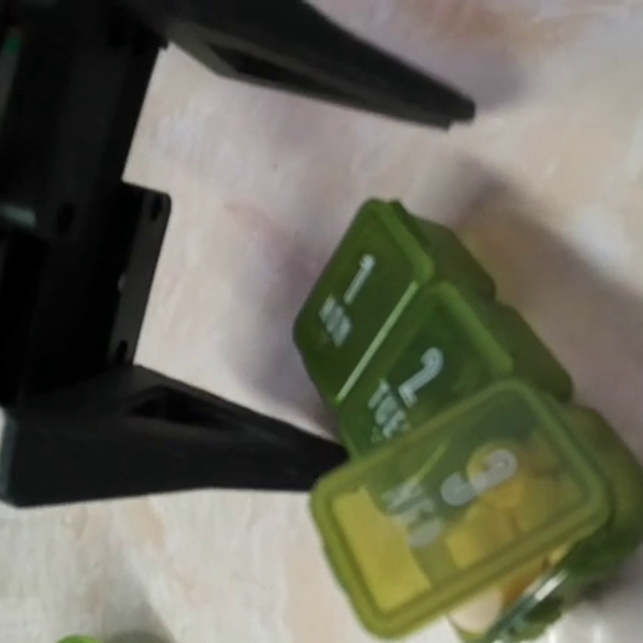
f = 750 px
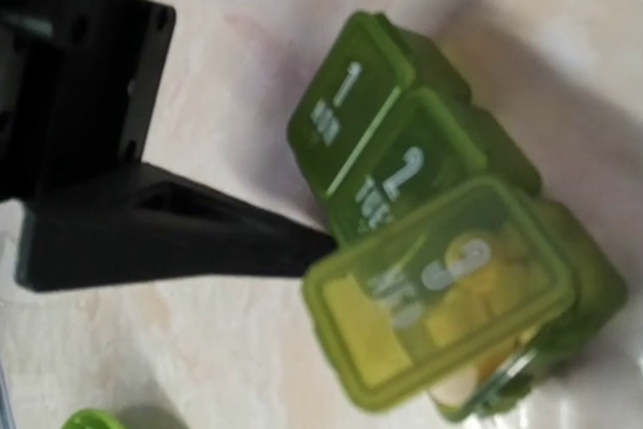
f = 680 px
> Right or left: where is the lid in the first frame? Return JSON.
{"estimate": "right"}
